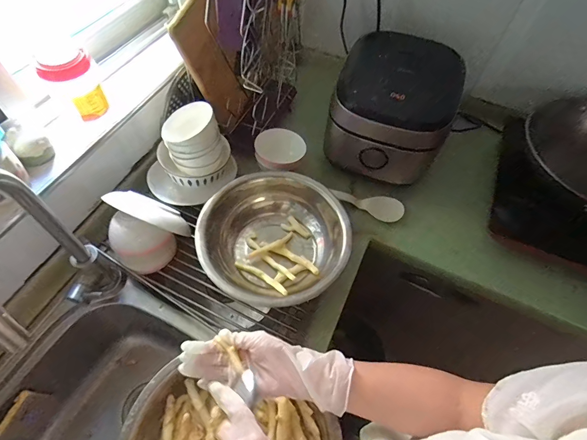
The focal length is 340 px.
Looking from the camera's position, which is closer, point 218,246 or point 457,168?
point 218,246

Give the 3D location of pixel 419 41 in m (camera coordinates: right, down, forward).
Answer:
(0.284, -0.405, 0.786)

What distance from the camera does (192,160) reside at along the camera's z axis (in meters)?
0.71

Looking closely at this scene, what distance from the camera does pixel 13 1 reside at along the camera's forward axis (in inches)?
29.86

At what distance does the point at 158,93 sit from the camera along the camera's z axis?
712 millimetres

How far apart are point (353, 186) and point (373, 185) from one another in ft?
0.16

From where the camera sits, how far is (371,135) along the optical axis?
684 millimetres

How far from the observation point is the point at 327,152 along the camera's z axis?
2.647 ft

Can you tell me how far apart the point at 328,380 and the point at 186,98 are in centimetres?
63.9

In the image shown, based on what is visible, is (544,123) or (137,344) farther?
(544,123)

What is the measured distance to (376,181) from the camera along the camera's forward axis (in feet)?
2.57

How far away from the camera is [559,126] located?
94.7 cm

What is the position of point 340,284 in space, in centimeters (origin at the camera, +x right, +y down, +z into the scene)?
(9.4, 12.8, 68.8)

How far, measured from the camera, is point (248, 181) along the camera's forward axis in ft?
2.26

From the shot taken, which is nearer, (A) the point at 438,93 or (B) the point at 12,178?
(B) the point at 12,178

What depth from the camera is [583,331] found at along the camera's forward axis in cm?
71.0

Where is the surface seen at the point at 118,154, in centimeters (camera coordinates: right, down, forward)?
(-38.1, -14.3, 73.7)

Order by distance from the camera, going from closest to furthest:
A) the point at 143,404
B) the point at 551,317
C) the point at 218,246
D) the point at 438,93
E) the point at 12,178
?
1. the point at 12,178
2. the point at 143,404
3. the point at 218,246
4. the point at 551,317
5. the point at 438,93

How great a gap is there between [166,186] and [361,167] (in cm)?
43.2

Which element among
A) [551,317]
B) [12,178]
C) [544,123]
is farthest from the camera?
[544,123]

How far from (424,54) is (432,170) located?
0.27 m

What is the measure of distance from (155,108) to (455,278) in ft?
2.40

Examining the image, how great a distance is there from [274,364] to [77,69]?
572mm
